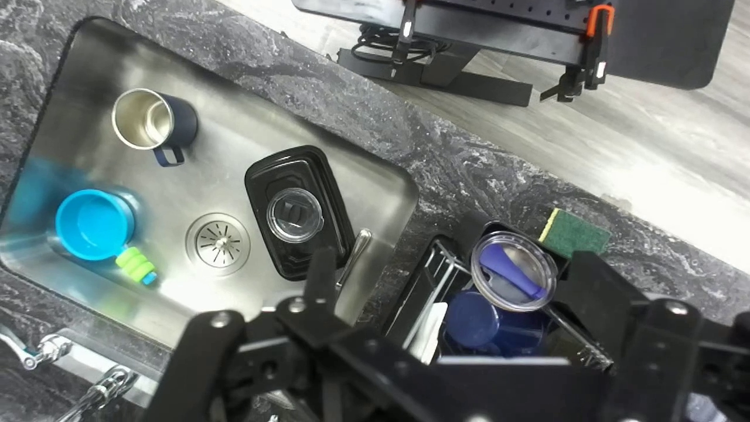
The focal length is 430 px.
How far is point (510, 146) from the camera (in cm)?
147.8
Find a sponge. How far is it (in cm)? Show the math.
Position in the image: (577, 232)
Opposite edges: (543, 223), (602, 252)
Apparent size = sqrt((602 - 543)^2 + (252 - 223)^2) = 66 px
Real size: about 8.9 cm
Depth = focal length * real size / apparent size = 430 * 8.9 / 66 = 58.0 cm
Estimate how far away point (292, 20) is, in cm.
116.4
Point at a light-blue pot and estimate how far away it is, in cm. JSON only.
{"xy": [94, 225], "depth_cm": 75.5}
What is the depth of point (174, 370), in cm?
8.9
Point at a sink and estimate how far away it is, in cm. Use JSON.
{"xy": [216, 181], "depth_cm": 74.7}
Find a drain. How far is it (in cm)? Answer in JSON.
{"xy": [217, 243], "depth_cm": 76.4}
